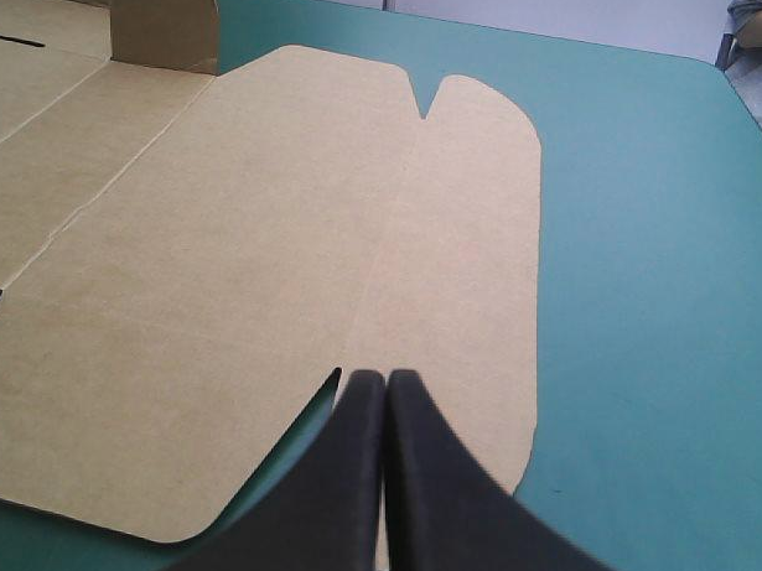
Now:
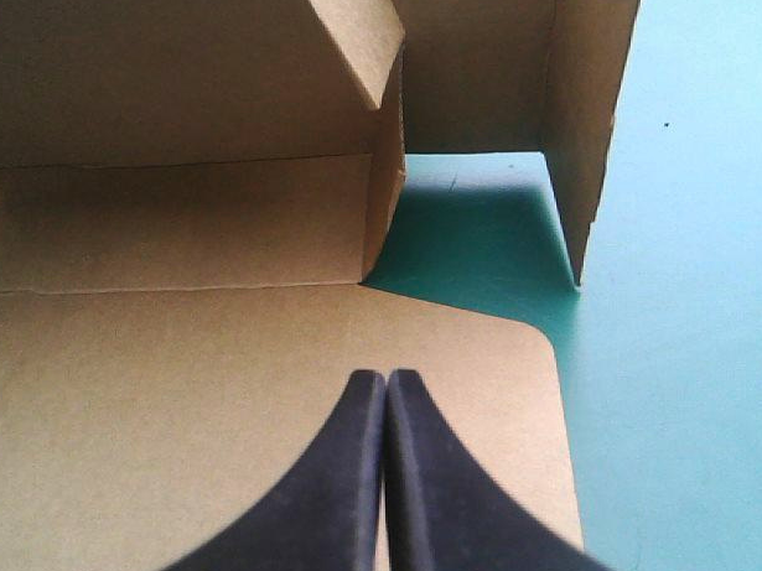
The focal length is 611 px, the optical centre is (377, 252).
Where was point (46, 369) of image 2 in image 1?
out of view
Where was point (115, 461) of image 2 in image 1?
out of view
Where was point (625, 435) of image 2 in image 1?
hidden
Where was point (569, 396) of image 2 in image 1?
hidden
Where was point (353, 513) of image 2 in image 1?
on the gripper
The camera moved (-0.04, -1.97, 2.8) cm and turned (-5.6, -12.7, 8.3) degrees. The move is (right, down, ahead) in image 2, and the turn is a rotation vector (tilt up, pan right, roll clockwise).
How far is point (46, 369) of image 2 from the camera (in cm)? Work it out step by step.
Same point in image 1: out of view, so can't triangulate
Estimated depth ~ 31.9 cm
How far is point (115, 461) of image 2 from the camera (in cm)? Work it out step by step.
Same point in image 1: out of view, so can't triangulate
Estimated depth ~ 27.7 cm
